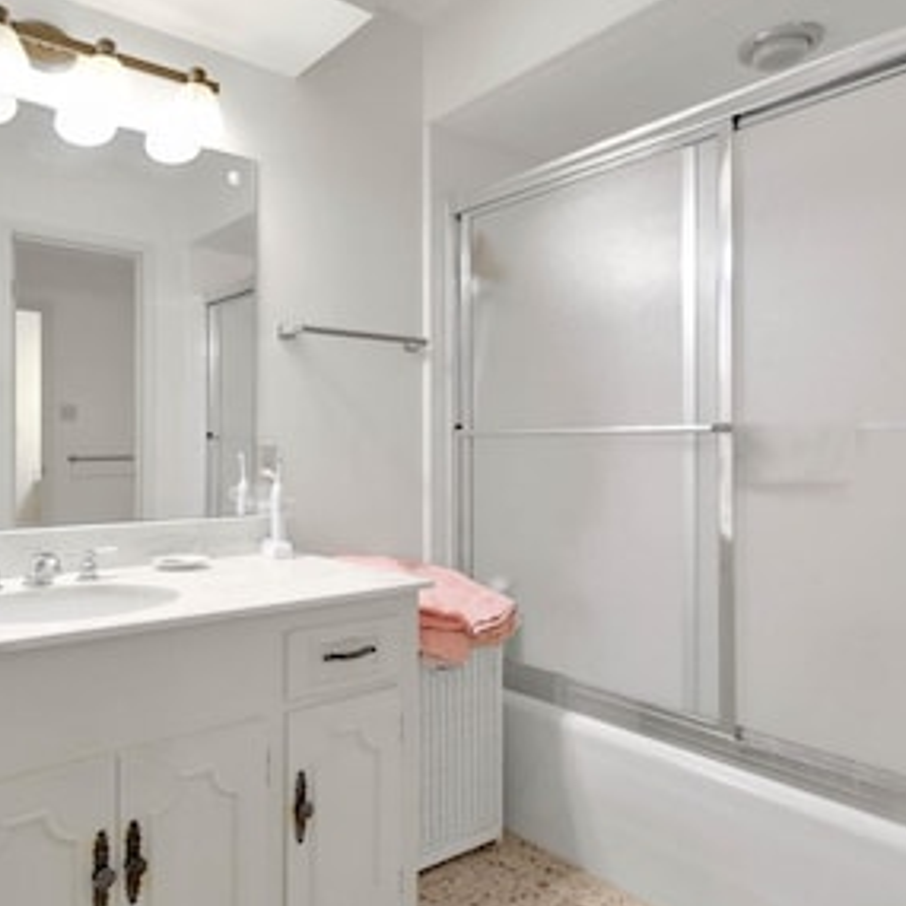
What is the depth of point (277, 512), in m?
1.95
